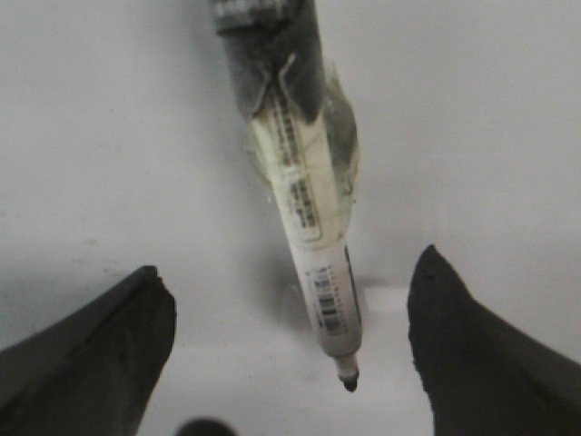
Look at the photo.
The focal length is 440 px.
Of pixel x=307, y=166 and pixel x=345, y=373, the one nearer the lens is pixel x=307, y=166.
Pixel x=516, y=85 sits 12.5 cm from the camera.
The vector from pixel x=206, y=138 to pixel x=194, y=368 has a length of 8.5 cm.
Seen from the camera, of pixel x=206, y=138 and pixel x=194, y=368 the further one is pixel x=194, y=368.
The estimated depth of pixel x=13, y=320 from the camera is 14.3 cm.
